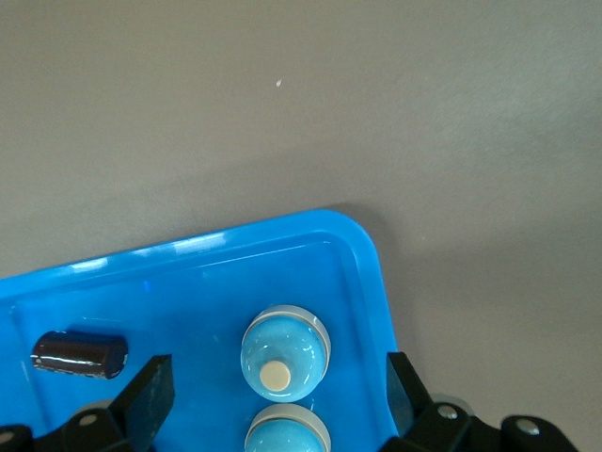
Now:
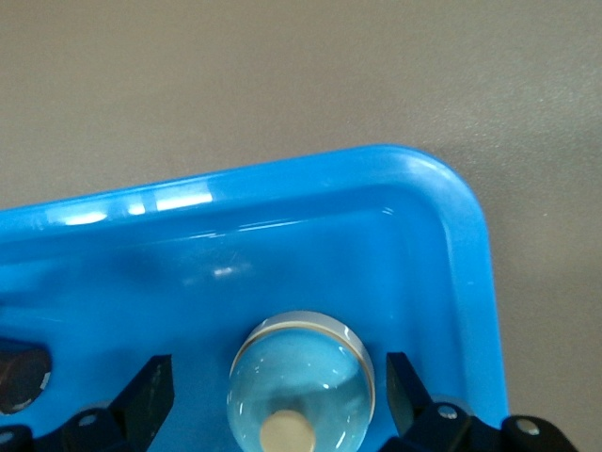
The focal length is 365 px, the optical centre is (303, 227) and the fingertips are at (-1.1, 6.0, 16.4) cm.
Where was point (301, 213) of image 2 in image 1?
[278, 246]
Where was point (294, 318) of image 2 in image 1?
[279, 309]
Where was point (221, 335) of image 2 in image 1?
[236, 322]
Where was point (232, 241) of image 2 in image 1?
[239, 265]
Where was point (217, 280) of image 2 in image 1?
[231, 288]
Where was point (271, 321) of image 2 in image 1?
[265, 311]
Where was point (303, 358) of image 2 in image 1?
[283, 332]
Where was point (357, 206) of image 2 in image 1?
[310, 240]
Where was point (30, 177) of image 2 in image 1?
[104, 233]
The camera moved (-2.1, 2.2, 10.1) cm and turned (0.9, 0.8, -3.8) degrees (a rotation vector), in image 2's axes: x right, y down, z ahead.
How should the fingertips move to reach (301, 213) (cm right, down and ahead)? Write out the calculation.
Match in image 1: (278, 246)
Lens distortion: small
With the camera's turn undone = (278, 246) rotated by (-0.9, -0.8, 3.8) degrees = (271, 250)
Shift in y = 250 - 213 = 37 px
Pixels from centre = 250 - 227 = 23 px
Depth = (focal length * move down - pixels from centre * move ahead) / shift = (365 * 2.2 - 23 * 10.1) / 37 = (803 - 232.3) / 37 = 570.7 / 37 = 15.4 cm
Right of the camera = (x - centre x) * depth / focal length = (301 - 303) * 15.4 / 365 = -0.1 cm
Down from the camera = (y - centre y) * depth / focal length = (213 - 227) * 15.4 / 365 = -0.6 cm
From the fingertips = (right, down, depth) - fingertips = (-0.1, -0.6, 15.4) - (-1.1, 6.0, 16.4) = (1.0, -6.6, -1.0) cm
Would the fingertips close on that exact spot? no
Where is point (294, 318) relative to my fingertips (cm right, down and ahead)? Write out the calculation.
Match in image 1: (279, 309)
Lens distortion: small
With the camera's turn undone = (279, 309) rotated by (-0.9, -0.8, 3.8) degrees = (268, 313)
Shift in x = 268 - 294 = -26 px
Pixels from centre = 268 - 303 = -35 px
Depth = (focal length * move right - pixels from centre * move ahead) / shift = (365 * (-2.1) - (-35) * 10.1) / (-26) = (-766.5 - (-353.5)) / (-26) = -413 / (-26) = 15.9 cm
Right of the camera = (x - centre x) * depth / focal length = (294 - 303) * 15.9 / 365 = -0.4 cm
Down from the camera = (y - centre y) * depth / focal length = (318 - 227) * 15.9 / 365 = 4.0 cm
From the fingertips = (right, down, depth) - fingertips = (-0.4, 4.0, 15.9) - (-1.1, 6.0, 16.4) = (0.7, -2.0, -0.5) cm
Would the fingertips close on that exact spot? no
